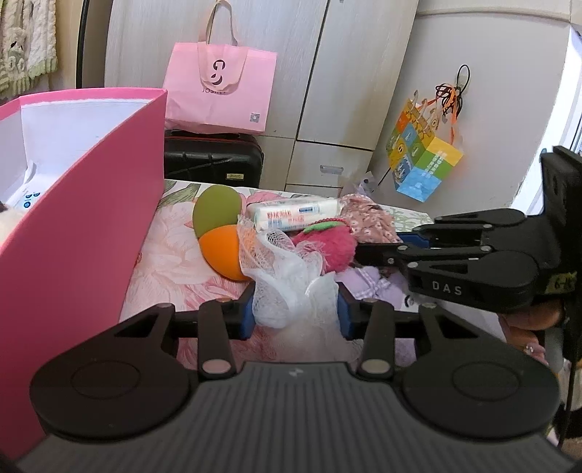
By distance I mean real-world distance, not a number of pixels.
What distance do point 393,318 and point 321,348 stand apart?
0.181 ft

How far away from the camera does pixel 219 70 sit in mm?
662

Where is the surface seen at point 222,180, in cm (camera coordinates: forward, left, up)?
(73.2, 19.8, 12.4)

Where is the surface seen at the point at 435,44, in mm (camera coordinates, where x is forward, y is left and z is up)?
(704, -497, 633)

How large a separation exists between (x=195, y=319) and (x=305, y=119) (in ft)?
3.059

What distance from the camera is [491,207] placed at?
528mm

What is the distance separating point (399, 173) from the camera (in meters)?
0.728

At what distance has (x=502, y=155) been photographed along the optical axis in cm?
48.9

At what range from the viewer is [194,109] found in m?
0.671

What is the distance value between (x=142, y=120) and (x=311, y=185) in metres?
0.970

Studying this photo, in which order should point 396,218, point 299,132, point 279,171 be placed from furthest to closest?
point 279,171 > point 299,132 > point 396,218

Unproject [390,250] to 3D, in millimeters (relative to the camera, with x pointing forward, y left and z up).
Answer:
(195, -73, -20)

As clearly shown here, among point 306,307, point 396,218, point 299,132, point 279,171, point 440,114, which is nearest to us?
point 306,307

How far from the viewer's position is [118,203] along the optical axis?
0.459 ft

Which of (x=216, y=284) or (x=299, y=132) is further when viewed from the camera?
(x=299, y=132)

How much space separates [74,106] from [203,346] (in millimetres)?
276

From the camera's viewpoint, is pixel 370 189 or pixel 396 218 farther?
pixel 370 189

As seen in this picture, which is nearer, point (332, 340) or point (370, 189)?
point (332, 340)

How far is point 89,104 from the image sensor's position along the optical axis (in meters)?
0.192

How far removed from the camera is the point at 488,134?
1.732ft

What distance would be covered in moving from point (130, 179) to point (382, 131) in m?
1.050

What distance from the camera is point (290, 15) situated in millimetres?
674

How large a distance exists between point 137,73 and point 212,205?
0.778 m
